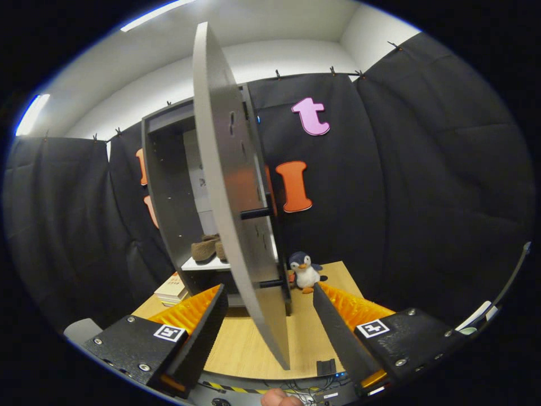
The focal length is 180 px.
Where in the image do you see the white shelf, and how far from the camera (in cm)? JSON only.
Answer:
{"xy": [211, 265], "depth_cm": 52.2}

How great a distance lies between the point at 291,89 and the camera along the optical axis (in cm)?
80.9

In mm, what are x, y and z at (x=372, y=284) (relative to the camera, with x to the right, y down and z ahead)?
(631, 568, 908)

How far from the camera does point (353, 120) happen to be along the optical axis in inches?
31.84

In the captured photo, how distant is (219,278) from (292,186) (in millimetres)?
598

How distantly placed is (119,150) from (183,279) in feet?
3.92

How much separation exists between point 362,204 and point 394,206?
7.22 inches

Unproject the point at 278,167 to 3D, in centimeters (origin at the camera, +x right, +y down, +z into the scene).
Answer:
(3.9, -19.4, 87.2)

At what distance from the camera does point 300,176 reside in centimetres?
87.2

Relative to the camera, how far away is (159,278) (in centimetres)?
103.8

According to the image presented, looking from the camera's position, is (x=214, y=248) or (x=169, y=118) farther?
(x=214, y=248)

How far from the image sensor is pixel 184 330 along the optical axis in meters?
0.07

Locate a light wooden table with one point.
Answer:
(265,350)

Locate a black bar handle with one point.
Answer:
[257, 213]

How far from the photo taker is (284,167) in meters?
0.87

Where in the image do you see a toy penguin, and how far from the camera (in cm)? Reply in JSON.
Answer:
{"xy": [305, 272], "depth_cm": 68.9}

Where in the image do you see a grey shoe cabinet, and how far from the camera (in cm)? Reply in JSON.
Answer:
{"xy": [168, 186], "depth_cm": 58.2}

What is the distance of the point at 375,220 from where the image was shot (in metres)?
0.86

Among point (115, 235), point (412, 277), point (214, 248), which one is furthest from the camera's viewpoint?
point (115, 235)

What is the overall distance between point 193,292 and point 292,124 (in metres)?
0.95

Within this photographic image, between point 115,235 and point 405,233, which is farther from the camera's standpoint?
point 115,235

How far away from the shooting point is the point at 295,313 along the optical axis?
22.02 inches
